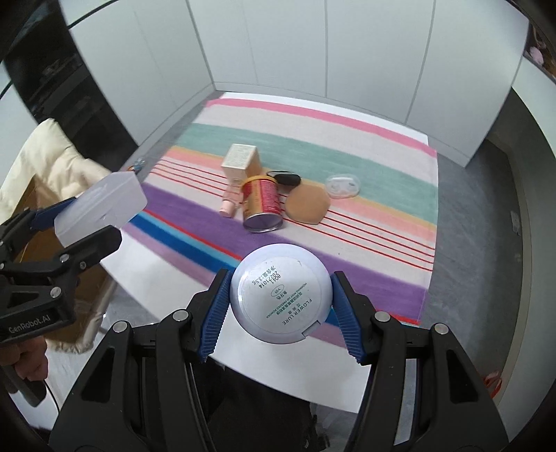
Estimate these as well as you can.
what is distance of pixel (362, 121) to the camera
40.9 centimetres
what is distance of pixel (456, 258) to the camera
66.4 centimetres
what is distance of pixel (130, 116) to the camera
93.3 centimetres
